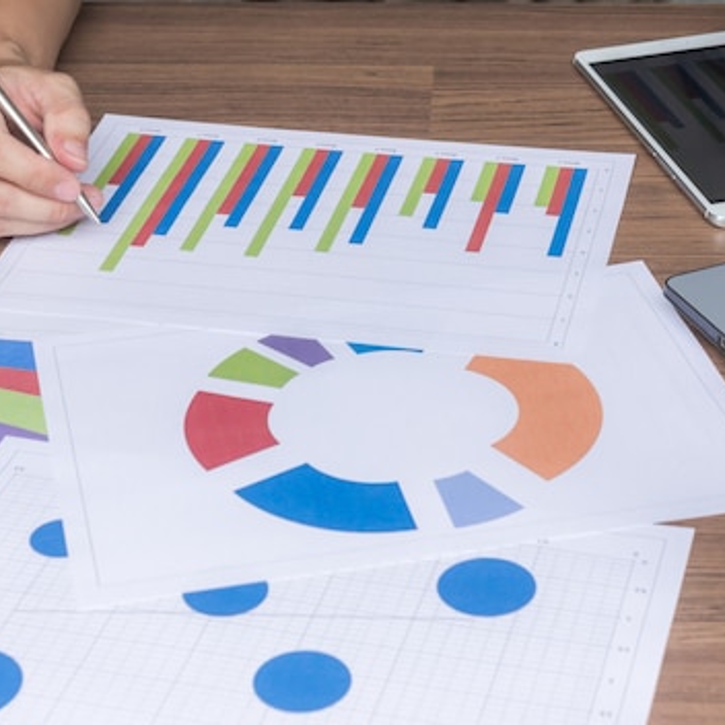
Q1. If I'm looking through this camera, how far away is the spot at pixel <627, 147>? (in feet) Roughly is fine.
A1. 4 feet.

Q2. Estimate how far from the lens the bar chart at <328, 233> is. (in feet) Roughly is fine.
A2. 4 feet.

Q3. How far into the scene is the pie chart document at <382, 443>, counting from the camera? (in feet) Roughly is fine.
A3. 3 feet.

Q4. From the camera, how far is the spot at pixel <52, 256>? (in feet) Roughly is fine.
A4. 4 feet.

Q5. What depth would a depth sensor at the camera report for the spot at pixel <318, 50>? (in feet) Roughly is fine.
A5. 5 feet.

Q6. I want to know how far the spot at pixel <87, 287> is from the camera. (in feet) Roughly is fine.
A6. 4 feet.

